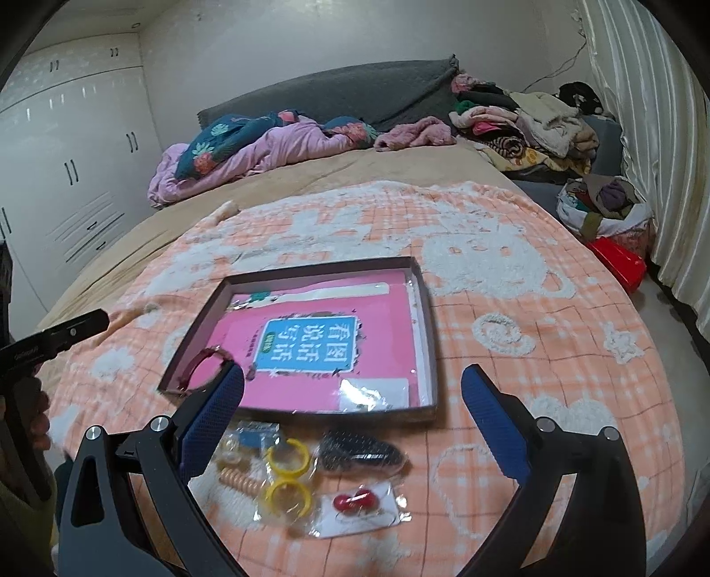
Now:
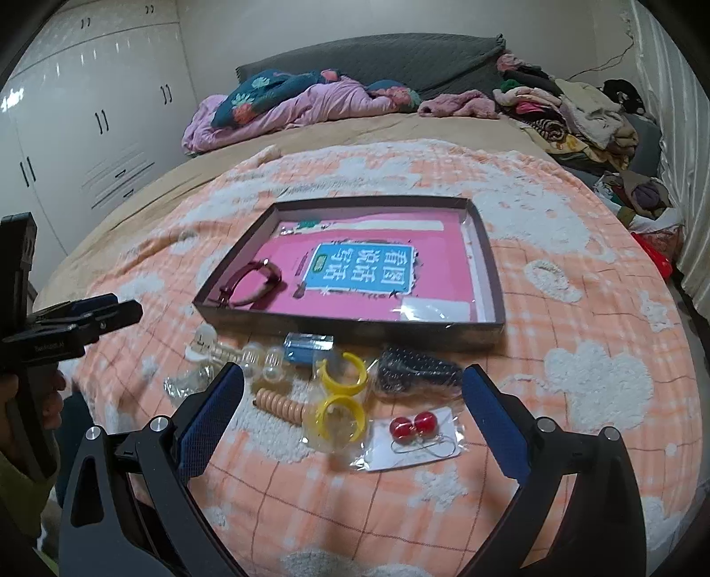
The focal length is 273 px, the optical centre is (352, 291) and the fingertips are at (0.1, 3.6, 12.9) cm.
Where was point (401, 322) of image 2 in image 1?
[335, 413]
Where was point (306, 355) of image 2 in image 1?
[256, 442]
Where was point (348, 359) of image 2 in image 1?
[292, 445]
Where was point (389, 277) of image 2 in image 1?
[332, 354]
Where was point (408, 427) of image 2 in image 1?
[349, 503]
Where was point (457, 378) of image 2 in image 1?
[391, 459]
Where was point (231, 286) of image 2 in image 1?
[187, 377]
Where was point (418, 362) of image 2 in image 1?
[355, 445]
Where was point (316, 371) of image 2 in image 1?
[263, 459]
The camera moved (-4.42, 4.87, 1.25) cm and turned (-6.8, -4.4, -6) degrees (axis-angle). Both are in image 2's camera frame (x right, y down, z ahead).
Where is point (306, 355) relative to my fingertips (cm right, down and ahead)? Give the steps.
In image 1: (256, 442)
Lens distortion: too large to triangulate
Estimated depth ~ 21.6 cm
Right of the camera = (x - centre x) * depth / focal length = (306 - 352) * 21.6 / 273 = -3.6 cm
Down from the camera = (y - centre y) * depth / focal length = (355 - 291) * 21.6 / 273 = 5.1 cm
Offset = (right, down, depth) - fingertips = (-3.6, 5.1, 21.6) - (0.1, 3.6, 12.9) = (-3.7, 1.5, 8.7) cm
Is that point where the fingertips would close? no
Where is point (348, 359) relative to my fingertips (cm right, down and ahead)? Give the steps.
In image 1: (292, 445)
Lens distortion: too large to triangulate
Estimated depth ~ 20.8 cm
Right of the camera = (x - centre x) * depth / focal length = (348 - 352) * 20.8 / 273 = -0.3 cm
Down from the camera = (y - centre y) * depth / focal length = (359 - 291) * 20.8 / 273 = 5.2 cm
Offset = (right, down, depth) - fingertips = (-0.3, 5.2, 20.8) - (0.1, 3.6, 12.9) = (-0.4, 1.6, 7.9) cm
Is that point where the fingertips would close? no
